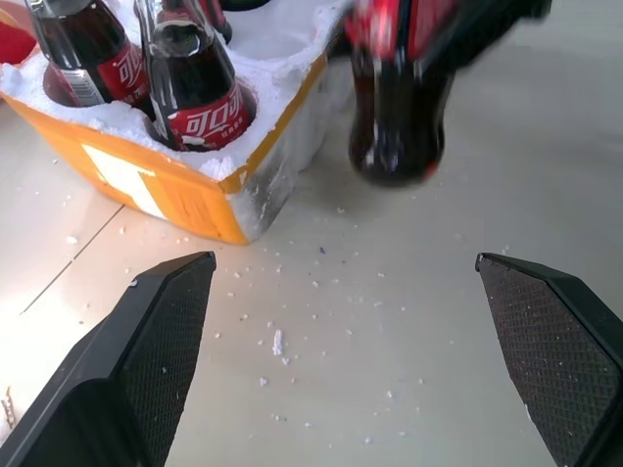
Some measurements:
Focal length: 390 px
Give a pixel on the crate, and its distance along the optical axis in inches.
(194, 185), 9 inches
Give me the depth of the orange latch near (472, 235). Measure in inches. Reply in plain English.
I don't see any orange latch in this image.
